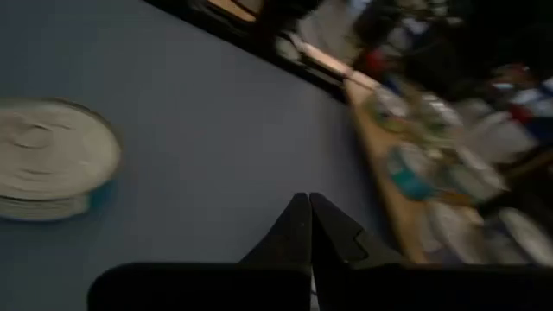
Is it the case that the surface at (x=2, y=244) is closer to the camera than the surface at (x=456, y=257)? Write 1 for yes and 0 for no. 1
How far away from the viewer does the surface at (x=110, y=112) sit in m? ~0.257 m
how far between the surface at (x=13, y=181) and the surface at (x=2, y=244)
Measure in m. ~0.039 m
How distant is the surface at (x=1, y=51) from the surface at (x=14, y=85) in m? ~0.042 m
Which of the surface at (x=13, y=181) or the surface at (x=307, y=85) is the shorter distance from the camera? the surface at (x=13, y=181)
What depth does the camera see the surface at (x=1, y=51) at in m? ~0.240 m
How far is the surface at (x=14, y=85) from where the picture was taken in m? ~0.227 m
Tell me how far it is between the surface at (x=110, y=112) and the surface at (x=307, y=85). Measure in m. ~0.341 m
